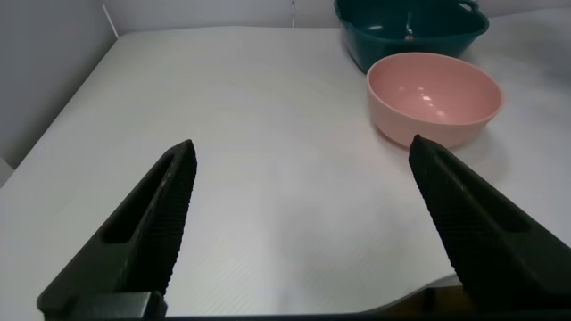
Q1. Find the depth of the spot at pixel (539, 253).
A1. ~2.6 in

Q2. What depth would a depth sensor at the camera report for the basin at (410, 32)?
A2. ~22.2 in

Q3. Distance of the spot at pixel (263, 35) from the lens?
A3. ~24.5 in

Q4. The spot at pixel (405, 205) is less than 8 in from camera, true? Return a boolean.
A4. false

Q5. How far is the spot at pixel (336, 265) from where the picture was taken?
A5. ~10.8 in

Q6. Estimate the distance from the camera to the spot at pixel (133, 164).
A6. ~14.7 in

